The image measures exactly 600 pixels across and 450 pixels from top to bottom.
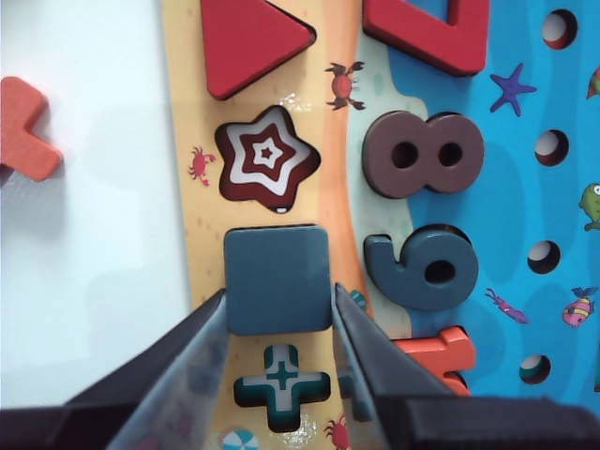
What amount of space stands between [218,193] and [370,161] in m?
0.053

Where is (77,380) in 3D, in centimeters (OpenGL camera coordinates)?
(-7.9, -5.4, -14.9)

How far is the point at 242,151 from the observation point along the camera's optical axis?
0.145 m

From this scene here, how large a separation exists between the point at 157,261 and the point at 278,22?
0.090m

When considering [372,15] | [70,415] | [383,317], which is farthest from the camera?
[383,317]

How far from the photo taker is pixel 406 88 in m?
0.139

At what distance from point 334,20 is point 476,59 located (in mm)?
45

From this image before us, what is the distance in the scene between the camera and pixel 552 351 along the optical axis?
6.26 inches

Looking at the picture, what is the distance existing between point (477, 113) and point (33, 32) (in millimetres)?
141

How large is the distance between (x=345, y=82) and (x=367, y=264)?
0.201 ft

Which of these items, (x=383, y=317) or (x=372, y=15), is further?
(x=383, y=317)

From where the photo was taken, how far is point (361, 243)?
0.148m

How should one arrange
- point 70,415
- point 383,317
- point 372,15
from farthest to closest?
point 383,317 → point 372,15 → point 70,415

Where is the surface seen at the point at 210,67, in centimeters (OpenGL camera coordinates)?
(-2.9, 4.7, -13.0)

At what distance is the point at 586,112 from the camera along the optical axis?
0.140 meters

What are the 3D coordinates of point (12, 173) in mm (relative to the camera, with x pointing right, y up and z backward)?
(-90, 15, -132)

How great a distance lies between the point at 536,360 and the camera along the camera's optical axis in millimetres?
163

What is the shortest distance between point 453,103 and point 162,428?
0.124 metres

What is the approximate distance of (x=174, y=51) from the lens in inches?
5.29

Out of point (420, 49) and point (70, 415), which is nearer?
point (70, 415)

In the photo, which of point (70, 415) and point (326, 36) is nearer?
point (70, 415)

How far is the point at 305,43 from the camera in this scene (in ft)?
0.427

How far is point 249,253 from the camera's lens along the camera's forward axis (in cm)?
11.9
